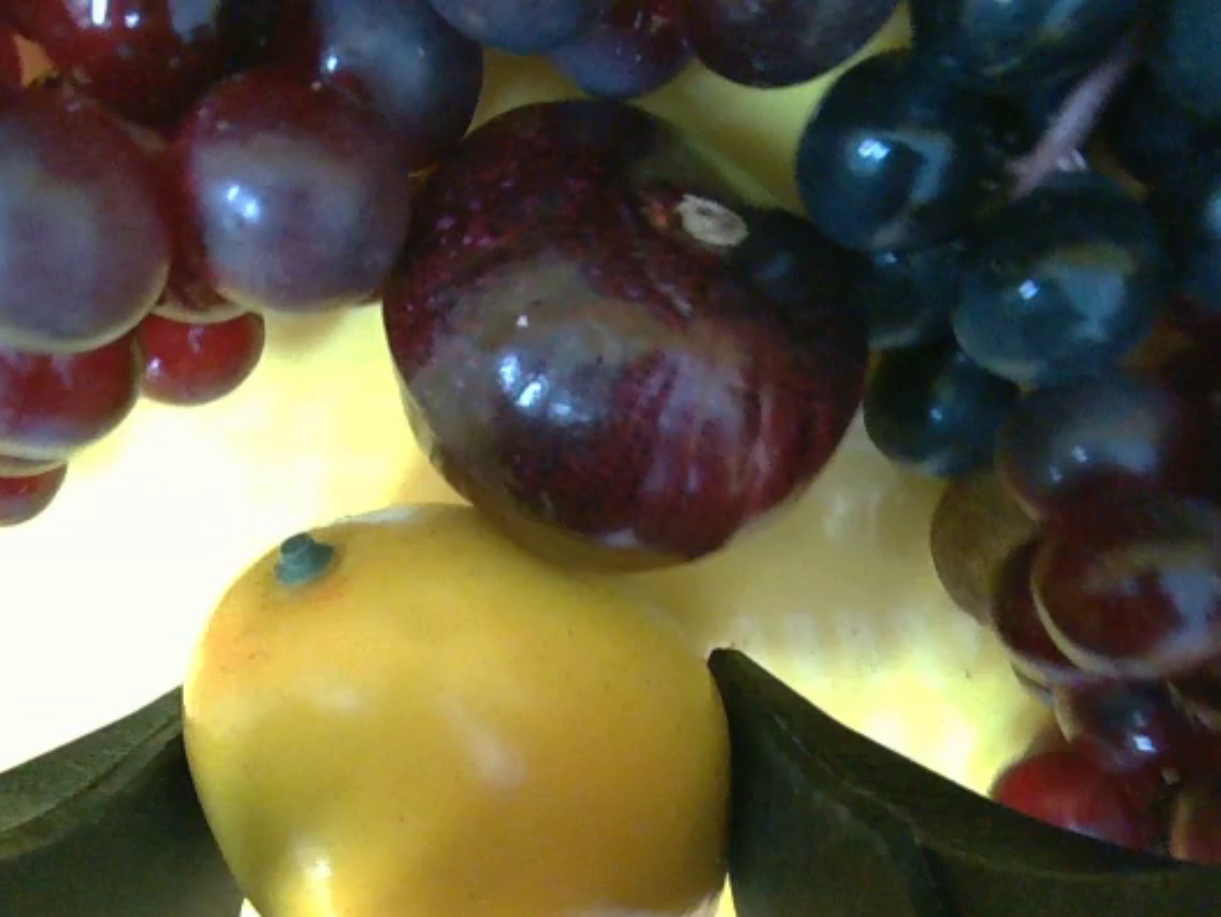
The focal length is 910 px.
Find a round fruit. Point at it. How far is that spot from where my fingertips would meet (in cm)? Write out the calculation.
Where the fingertips would meet: at (492, 670), depth ≈ 14.9 cm
Round fruit: at (620, 349), depth ≈ 8.5 cm
Ahead = object depth - fingertip depth = 8.5 - 14.9 = -6.4 cm
Right of the fingertips ≈ 1.5 cm
Down from the fingertips ≈ -3.9 cm
Total distance = sqrt(ahead^2 + right^2 + down^2) = sqrt((-6.4)^2 + 1.5^2 + (-3.9)^2) = 7.6 cm
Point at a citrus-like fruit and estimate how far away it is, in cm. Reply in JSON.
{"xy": [458, 769], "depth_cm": 9.4}
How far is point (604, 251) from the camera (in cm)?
8.5
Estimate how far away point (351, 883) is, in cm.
9.4
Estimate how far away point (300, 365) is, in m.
0.13
